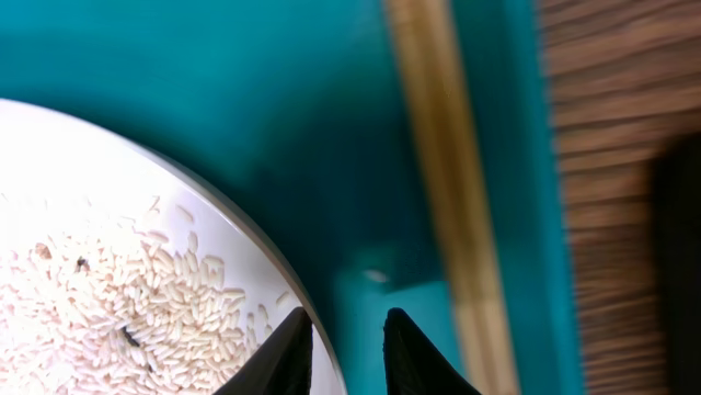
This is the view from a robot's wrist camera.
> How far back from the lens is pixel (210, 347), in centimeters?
roughly 11.0 centimeters
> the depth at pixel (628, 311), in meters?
roughly 0.106 meters
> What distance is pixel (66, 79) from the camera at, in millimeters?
roughly 100 millimeters
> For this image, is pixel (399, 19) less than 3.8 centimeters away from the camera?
nope
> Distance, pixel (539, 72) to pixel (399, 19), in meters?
roughly 0.039 meters
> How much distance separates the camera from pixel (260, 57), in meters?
roughly 0.094 meters
